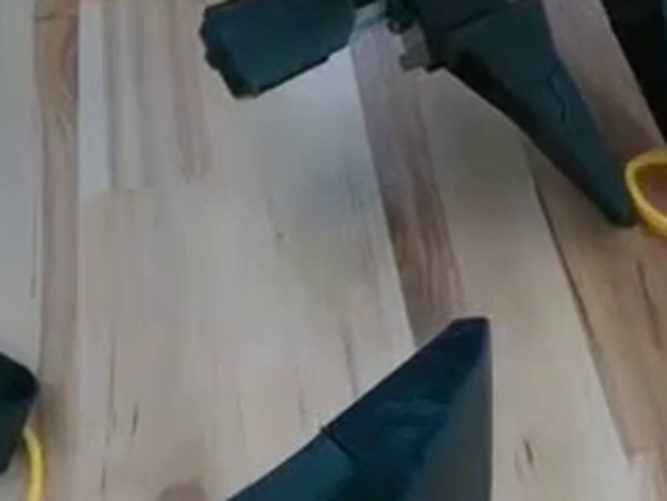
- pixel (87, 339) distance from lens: 0.263 m
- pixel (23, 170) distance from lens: 0.299 m
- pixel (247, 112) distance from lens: 0.293 m
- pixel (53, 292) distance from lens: 0.274 m
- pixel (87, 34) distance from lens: 0.325 m
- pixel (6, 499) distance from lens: 0.245 m
